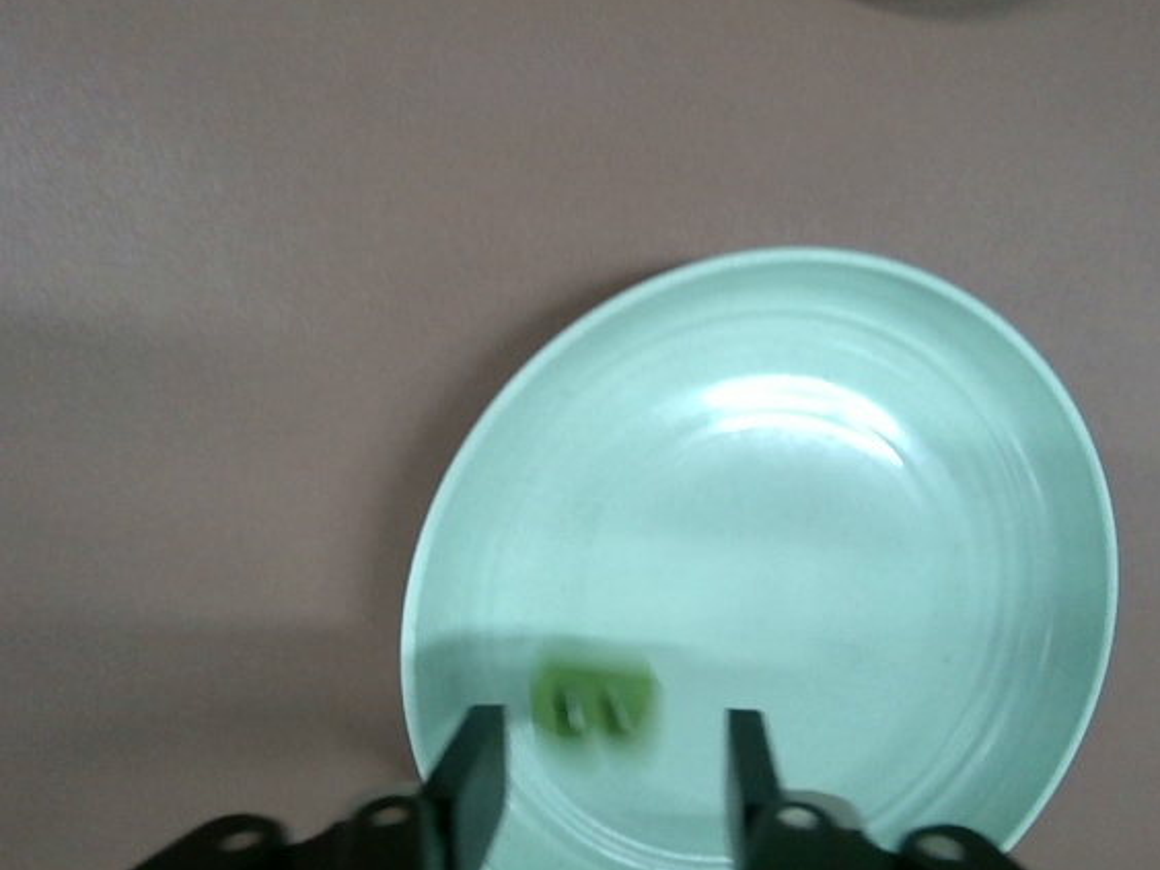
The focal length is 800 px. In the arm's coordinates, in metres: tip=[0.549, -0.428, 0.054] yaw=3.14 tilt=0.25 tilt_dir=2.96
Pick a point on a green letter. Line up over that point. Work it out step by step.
Green letter: pixel (597, 702)
Where the gripper would land: (580, 686)
Offset right in the image ≈ 0.004 m
Offset up in the image ≈ -0.005 m
Image right, in the arm's axes = (cos(yaw), sin(yaw)) = (cos(3.14), sin(3.14)) = (-1.000, 0.002)
Image up, in the arm's axes = (-sin(yaw), cos(yaw)) = (-0.002, -1.000)
Move = offset right × image right + offset up × image up = 0.004 × (-1.000, 0.002) + (-0.005) × (-0.002, -1.000) = (-0.004, 0.005) m
Goal = tip + move = (0.549, -0.428) + (-0.004, 0.005) = (0.545, -0.423) m
Distance to move = √((-0.004)² + 0.005²) = 0.006 m
Lined up before moving (within 0.02 m)? 0.006 < 0.02, so yes
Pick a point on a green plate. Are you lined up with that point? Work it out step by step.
Green plate: pixel (965, 587)
Where the gripper would land: (580, 686)
Offset right in the image ≈ 0.116 m
Offset up in the image ≈ 0.016 m
Image right, in the arm's axes = (cos(yaw), sin(yaw)) = (cos(3.14), sin(3.14)) = (-1.000, 0.002)
Image up, in the arm's axes = (-sin(yaw), cos(yaw)) = (-0.002, -1.000)
Move = offset right × image right + offset up × image up = 0.116 × (-1.000, 0.002) + 0.016 × (-0.002, -1.000) = (-0.116, -0.016) m
Goal = tip + move = (0.549, -0.428) + (-0.116, -0.016) = (0.433, -0.444) m
Distance to move = √((-0.116)² + (-0.016)²) = 0.117 m
Lined up (within 0.02 m)? 0.117 ≥ 0.02, so no
